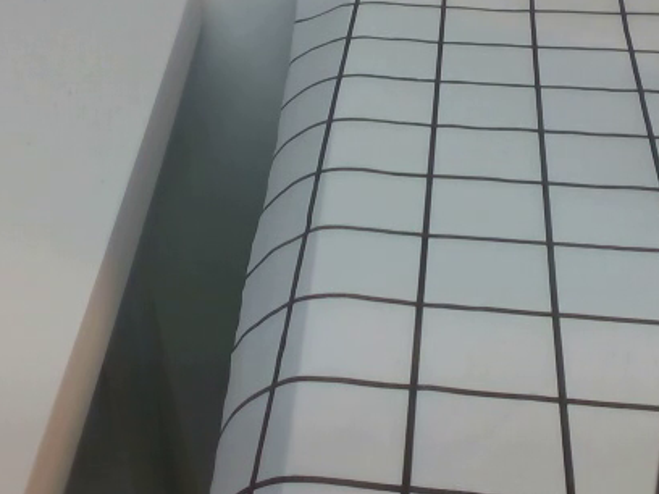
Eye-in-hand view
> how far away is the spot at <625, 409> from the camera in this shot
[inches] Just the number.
12.3
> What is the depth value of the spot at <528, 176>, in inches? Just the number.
16.1
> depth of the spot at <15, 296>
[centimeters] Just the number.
36.2
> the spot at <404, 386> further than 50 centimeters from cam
no
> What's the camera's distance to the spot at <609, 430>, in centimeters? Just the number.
30.6
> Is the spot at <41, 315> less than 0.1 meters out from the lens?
no
